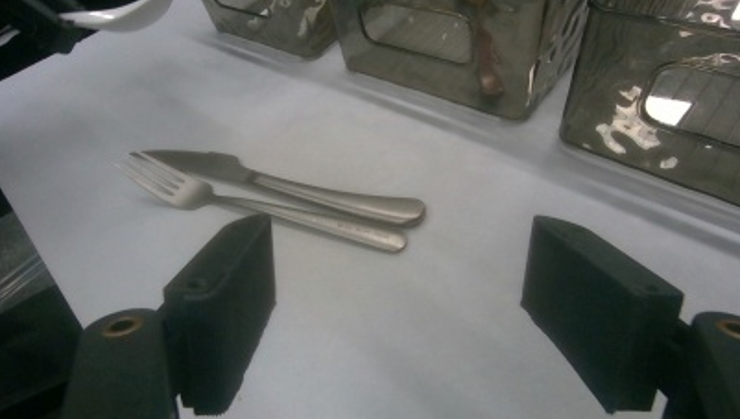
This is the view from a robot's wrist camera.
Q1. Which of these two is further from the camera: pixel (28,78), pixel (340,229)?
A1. pixel (28,78)

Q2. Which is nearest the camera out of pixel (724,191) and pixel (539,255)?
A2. pixel (539,255)

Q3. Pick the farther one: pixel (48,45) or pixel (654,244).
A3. pixel (48,45)

